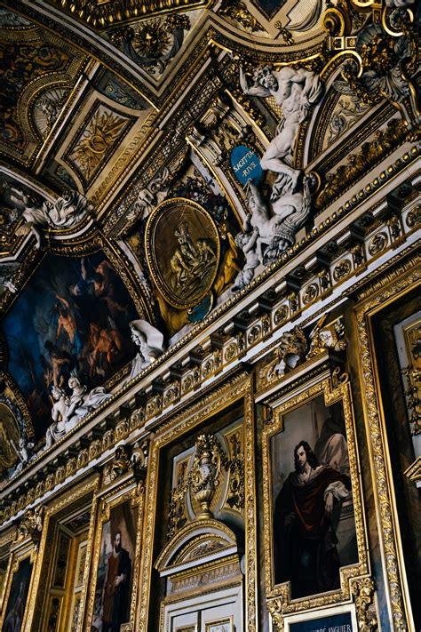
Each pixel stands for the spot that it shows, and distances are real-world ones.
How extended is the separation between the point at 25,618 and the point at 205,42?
10148 mm

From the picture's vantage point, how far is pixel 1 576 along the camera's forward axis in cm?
1408

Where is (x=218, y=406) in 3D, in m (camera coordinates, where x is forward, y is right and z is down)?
(8.44, 0.10, 1.20)

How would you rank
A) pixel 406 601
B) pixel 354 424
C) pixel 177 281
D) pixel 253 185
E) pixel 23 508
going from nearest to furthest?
pixel 406 601, pixel 354 424, pixel 253 185, pixel 177 281, pixel 23 508

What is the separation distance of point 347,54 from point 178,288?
15.2ft

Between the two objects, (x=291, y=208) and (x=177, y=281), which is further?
(x=177, y=281)

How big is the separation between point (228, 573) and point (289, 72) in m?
6.24

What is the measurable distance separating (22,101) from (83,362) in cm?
523

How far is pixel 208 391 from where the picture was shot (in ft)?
28.7

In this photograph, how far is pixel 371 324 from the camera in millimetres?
6383

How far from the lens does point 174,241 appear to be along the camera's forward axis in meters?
10.7

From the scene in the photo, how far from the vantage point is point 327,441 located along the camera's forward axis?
6.48 meters

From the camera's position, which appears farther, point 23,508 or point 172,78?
point 23,508

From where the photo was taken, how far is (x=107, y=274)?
12.1 metres

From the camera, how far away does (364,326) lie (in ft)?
21.1

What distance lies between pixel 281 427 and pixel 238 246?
3.13 metres

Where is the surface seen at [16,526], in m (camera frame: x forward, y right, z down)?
(13.84, -4.23, 4.59)

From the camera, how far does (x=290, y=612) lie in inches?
237

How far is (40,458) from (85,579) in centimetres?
395

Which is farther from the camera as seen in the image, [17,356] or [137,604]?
[17,356]

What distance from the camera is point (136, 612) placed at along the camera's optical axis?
27.6 ft

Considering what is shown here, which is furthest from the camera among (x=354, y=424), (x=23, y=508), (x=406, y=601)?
(x=23, y=508)

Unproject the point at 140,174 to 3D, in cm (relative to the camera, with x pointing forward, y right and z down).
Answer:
(1082, -119, -241)
